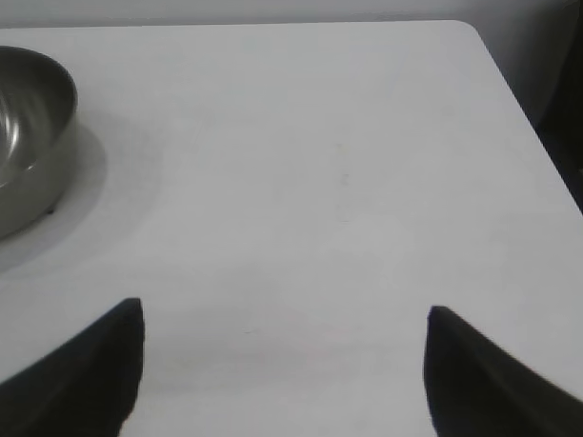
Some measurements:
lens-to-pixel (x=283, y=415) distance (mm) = 330
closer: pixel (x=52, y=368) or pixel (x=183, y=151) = pixel (x=52, y=368)
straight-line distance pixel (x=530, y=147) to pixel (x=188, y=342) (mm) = 385
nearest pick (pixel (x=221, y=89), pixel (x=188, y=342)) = pixel (x=188, y=342)
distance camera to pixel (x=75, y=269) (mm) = 407
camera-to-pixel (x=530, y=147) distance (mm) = 502
